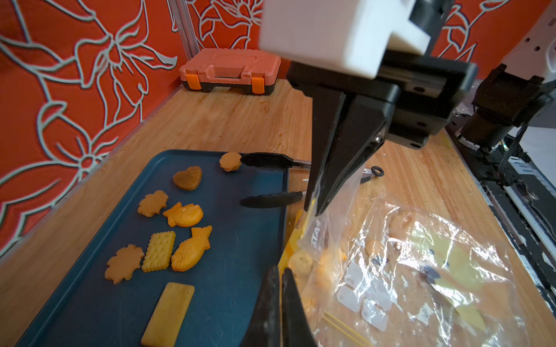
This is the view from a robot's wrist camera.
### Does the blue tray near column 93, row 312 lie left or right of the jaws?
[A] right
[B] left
B

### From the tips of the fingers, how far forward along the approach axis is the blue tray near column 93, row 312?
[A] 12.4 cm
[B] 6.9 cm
B

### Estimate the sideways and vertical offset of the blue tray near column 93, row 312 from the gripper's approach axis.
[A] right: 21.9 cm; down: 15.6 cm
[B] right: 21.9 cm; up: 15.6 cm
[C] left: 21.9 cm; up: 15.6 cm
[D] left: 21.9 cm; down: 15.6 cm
D

